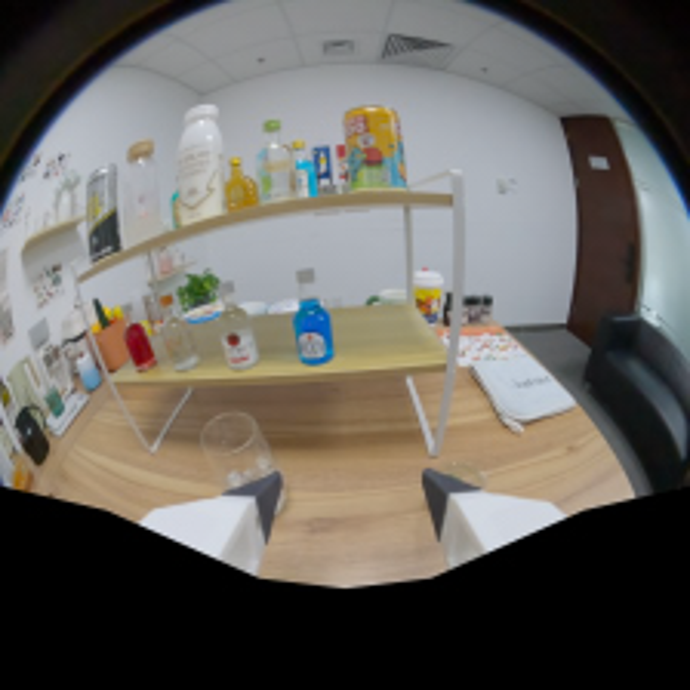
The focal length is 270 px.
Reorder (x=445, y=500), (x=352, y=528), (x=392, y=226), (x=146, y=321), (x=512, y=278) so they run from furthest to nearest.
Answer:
1. (x=512, y=278)
2. (x=392, y=226)
3. (x=146, y=321)
4. (x=352, y=528)
5. (x=445, y=500)

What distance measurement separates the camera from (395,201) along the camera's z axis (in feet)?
0.65

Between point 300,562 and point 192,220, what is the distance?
378 millimetres

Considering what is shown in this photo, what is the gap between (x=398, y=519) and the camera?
0.879 ft

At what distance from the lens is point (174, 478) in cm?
32.0

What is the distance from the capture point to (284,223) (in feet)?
6.08

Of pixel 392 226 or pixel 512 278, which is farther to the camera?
pixel 512 278

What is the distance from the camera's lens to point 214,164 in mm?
197

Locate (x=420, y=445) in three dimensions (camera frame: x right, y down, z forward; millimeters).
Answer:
(112, 146, 372)

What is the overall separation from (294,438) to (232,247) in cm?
197.1

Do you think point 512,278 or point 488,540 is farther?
point 512,278

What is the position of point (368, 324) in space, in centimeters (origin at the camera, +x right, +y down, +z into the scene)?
(3.2, -3.1, 37.9)

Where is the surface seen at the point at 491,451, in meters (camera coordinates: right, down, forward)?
(0.217, 0.156, 0.337)

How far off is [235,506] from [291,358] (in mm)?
234

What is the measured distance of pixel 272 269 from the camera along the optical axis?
79.51 inches

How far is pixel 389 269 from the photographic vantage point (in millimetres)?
2029

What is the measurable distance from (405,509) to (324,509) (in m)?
0.10

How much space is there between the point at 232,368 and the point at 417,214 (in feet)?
6.45

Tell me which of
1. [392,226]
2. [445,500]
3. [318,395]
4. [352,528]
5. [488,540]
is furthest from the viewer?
[392,226]

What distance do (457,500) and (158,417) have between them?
0.58 m

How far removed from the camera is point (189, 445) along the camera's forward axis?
15.33 inches

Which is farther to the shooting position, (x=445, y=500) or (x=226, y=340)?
(x=226, y=340)

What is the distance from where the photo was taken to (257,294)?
2113 millimetres
